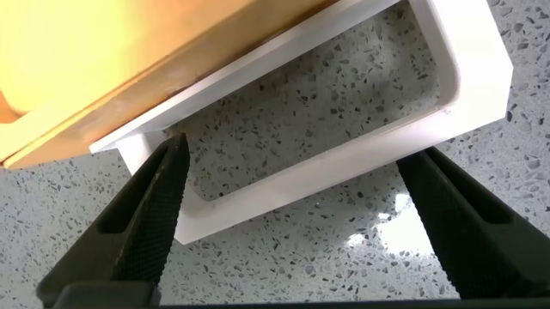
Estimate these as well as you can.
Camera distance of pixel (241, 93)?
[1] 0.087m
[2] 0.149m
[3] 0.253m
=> 2
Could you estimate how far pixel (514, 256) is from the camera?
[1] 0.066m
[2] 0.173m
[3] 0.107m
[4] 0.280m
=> 1
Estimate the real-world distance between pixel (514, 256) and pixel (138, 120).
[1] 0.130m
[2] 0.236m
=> 1
